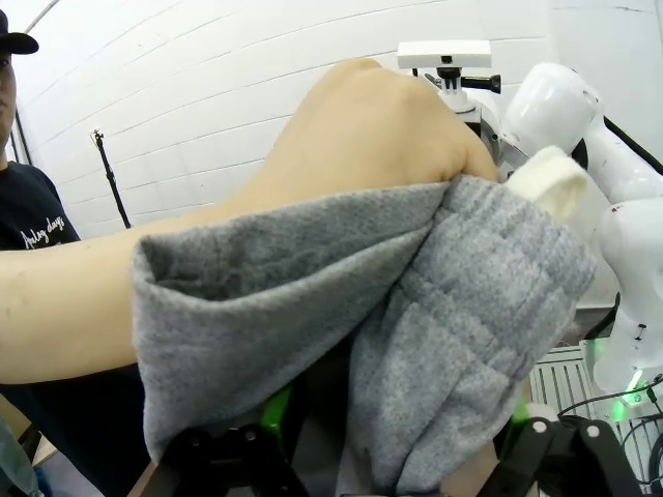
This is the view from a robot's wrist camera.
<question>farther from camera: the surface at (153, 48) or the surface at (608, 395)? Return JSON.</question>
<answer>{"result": "surface at (153, 48)"}</answer>
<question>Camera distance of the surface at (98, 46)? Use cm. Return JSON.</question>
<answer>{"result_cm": 165}</answer>
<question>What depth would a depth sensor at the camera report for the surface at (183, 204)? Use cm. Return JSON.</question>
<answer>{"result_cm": 203}</answer>
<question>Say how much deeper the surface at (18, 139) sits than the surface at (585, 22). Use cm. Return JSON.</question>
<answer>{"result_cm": 107}</answer>
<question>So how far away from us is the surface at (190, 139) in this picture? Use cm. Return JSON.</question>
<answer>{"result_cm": 183}</answer>
